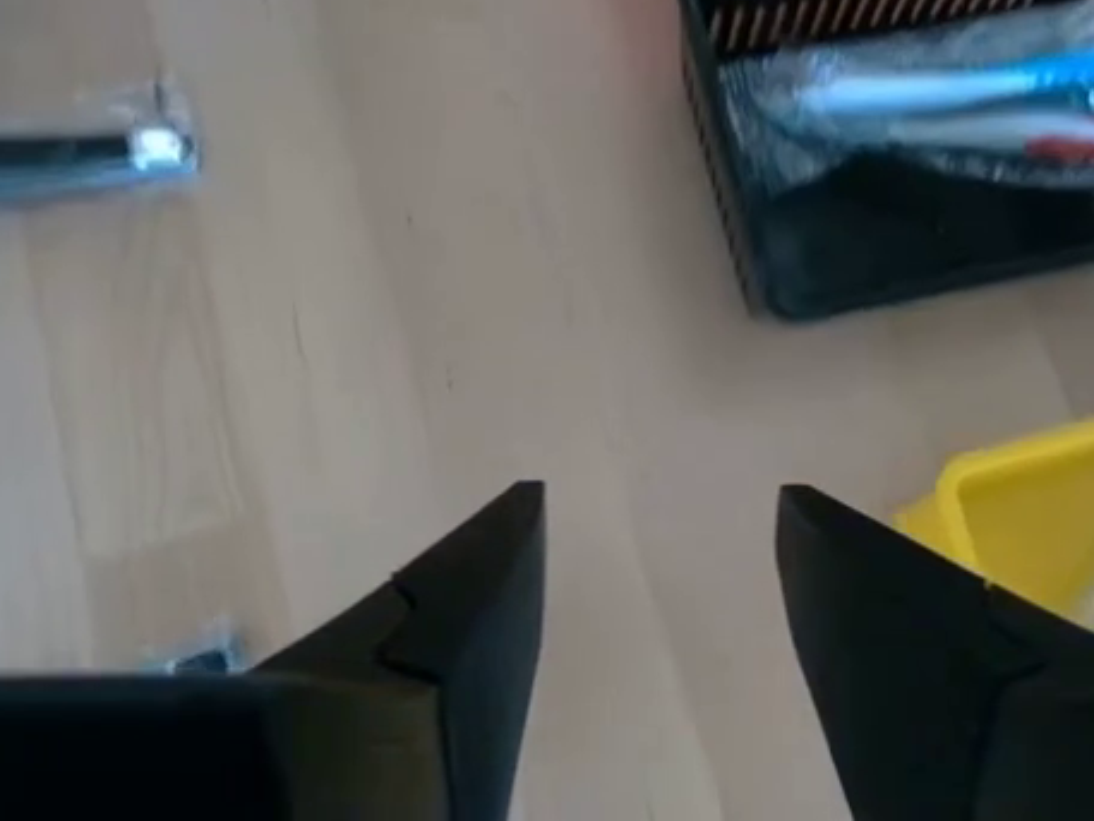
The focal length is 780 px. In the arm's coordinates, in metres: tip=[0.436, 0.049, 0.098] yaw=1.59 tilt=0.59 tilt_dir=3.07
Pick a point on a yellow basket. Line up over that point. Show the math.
Yellow basket: pixel (1035, 512)
Where the gripper would land: (609, 542)
Error right in the image ≈ 0.125 m
Error up in the image ≈ 0.010 m
Image right, in the arm's axes = (cos(yaw), sin(yaw)) = (cos(1.59), sin(1.59)) = (-0.019, 1.000)
Image up, in the arm's axes = (-sin(yaw), cos(yaw)) = (-1.000, -0.019)
Move = error right · image right + error up · image up = 0.125 · (-0.019, 1.000) + 0.010 · (-1.000, -0.019) = (-0.012, 0.125) m
New position = tip + move = (0.436, 0.049) + (-0.012, 0.125) = (0.424, 0.174) m
Distance to move = √((-0.012)² + 0.125²) = 0.126 m
Lined up to begin with (within 0.02 m)? 0.126 ≥ 0.02, so no
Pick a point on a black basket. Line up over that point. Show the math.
Black basket: pixel (896, 231)
Where the gripper would land: (609, 542)
Error right in the image ≈ 0.090 m
Error up in the image ≈ 0.096 m
Image right, in the arm's axes = (cos(yaw), sin(yaw)) = (cos(1.59), sin(1.59)) = (-0.019, 1.000)
Image up, in the arm's axes = (-sin(yaw), cos(yaw)) = (-1.000, -0.019)
Move = error right · image right + error up · image up = 0.090 · (-0.019, 1.000) + 0.096 · (-1.000, -0.019) = (-0.098, 0.088) m
New position = tip + move = (0.436, 0.049) + (-0.098, 0.088) = (0.338, 0.137) m
Distance to move = √((-0.098)² + 0.088²) = 0.132 m
Lined up to begin with (within 0.02 m)? 0.132 ≥ 0.02, so no
